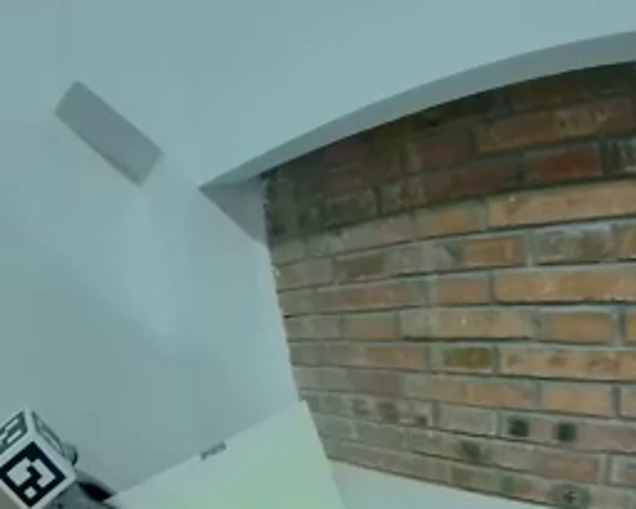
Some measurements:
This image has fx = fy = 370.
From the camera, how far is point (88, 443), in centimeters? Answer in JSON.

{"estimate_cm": 62.5}

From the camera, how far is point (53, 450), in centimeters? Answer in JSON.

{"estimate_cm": 28.5}

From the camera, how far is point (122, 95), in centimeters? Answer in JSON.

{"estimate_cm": 67.2}

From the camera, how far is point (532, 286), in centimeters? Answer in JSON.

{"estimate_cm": 52.1}

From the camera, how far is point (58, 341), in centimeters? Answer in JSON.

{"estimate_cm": 63.7}

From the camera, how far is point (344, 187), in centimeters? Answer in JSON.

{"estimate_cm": 72.5}

